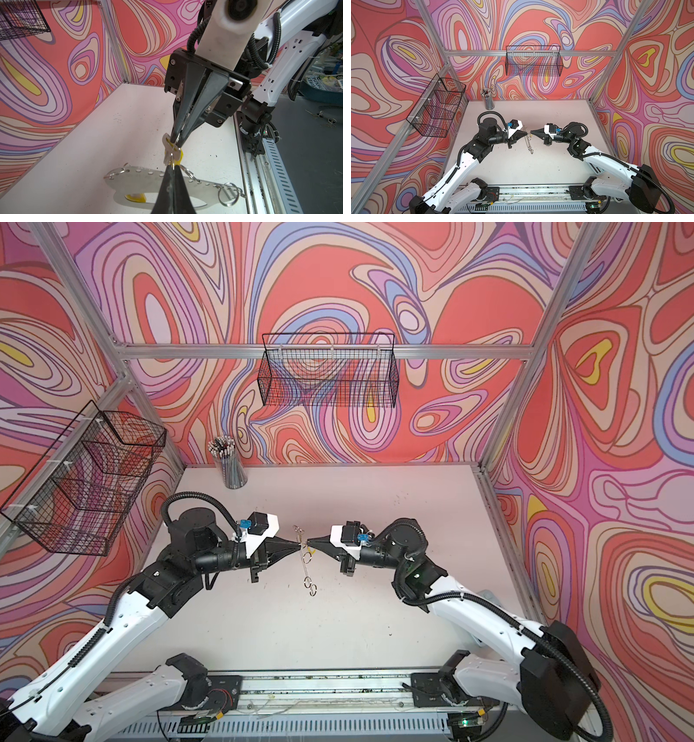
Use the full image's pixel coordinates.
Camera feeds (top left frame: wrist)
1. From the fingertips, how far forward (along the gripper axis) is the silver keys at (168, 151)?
Estimated 1.9 cm.
